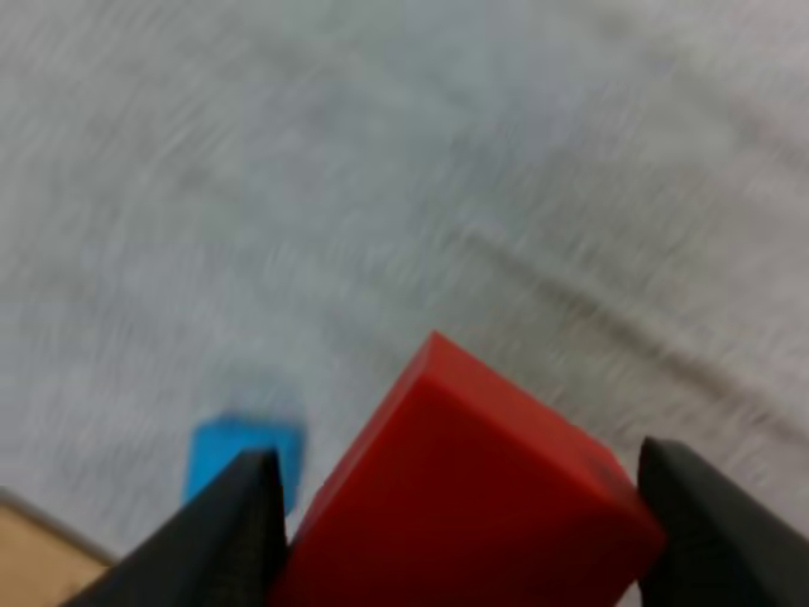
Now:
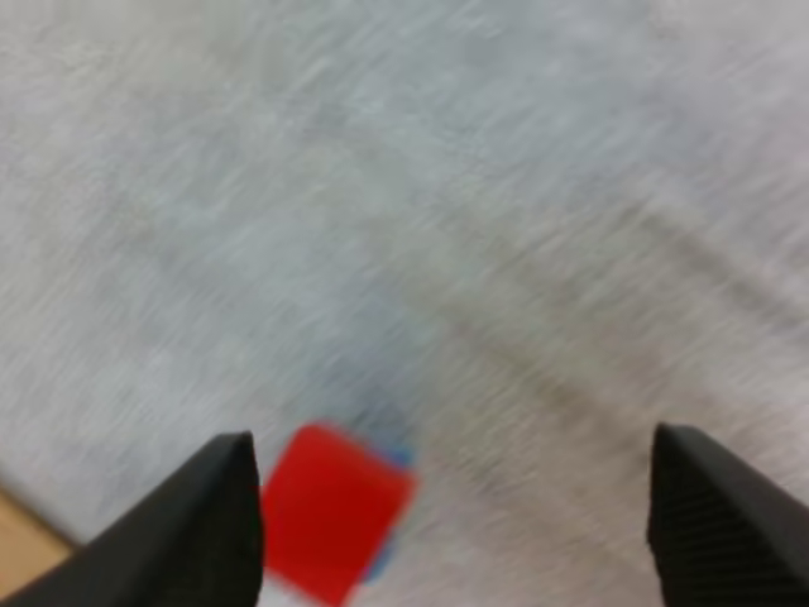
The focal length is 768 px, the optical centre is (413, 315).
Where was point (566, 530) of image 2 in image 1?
hidden
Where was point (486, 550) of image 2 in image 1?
hidden
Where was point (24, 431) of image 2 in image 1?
out of view
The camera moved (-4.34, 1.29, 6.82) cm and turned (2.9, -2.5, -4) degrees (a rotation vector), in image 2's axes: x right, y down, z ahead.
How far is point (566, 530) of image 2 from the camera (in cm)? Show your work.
In image 1: hidden, so can't triangulate
Depth ≈ 28.9 cm
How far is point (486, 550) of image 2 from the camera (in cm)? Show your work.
In image 1: hidden, so can't triangulate
Depth ≈ 29.1 cm
